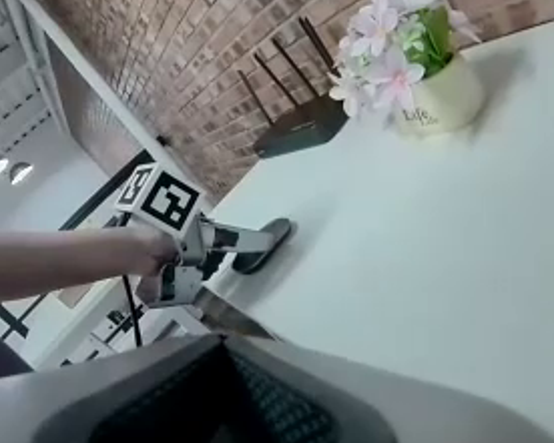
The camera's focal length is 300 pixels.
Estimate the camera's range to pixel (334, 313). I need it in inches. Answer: 11.6
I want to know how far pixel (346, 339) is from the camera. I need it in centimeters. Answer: 26.4
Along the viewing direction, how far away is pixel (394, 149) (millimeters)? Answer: 434
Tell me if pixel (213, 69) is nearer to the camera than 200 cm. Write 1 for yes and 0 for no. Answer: 1
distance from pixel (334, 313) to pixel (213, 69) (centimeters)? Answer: 103.8
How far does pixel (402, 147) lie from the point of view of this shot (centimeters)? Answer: 42.4
